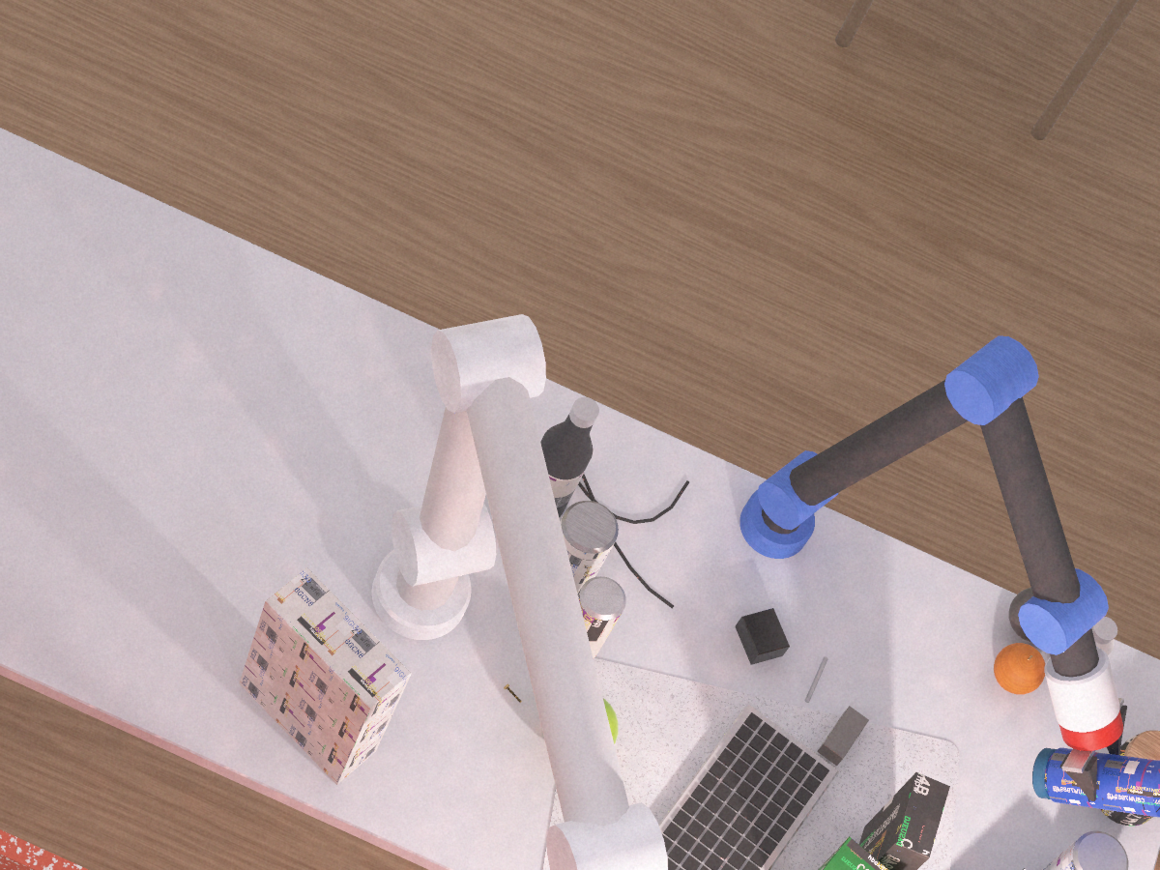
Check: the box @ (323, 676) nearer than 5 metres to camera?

yes

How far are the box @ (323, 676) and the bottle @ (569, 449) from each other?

0.41 metres

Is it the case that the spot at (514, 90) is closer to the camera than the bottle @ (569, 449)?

no

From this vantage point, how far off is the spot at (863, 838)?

3.11 metres

